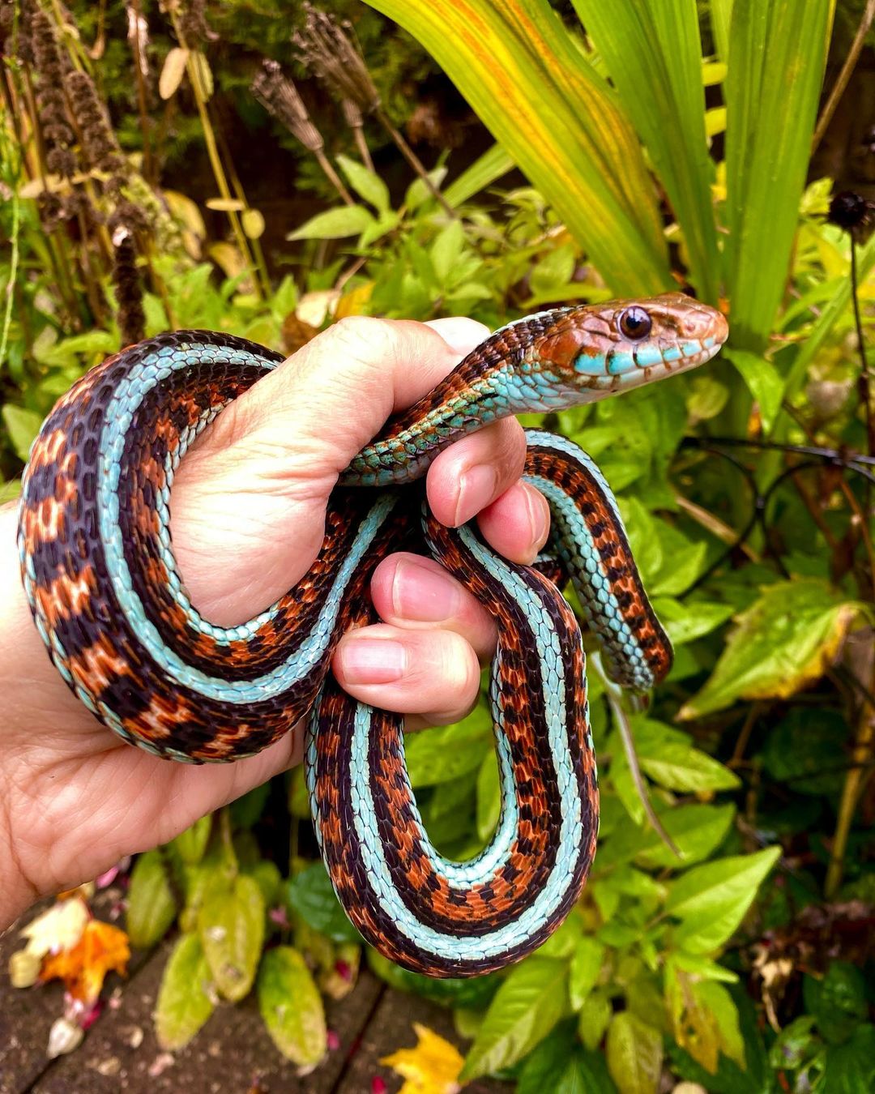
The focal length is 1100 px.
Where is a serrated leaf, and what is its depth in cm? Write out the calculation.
Location: (778, 646)
Edge pixels: (686, 718), (839, 597)
Apparent span = √((839 - 686)² + (718 - 597)²) = 195 px
Actual span ≈ 5.8 cm
Depth = focal length · actual span / apparent span = 1100 · 5.8 / 195 = 32.7 cm
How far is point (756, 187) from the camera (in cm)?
30.3
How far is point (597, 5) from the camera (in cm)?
28.6
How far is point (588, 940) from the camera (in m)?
0.332
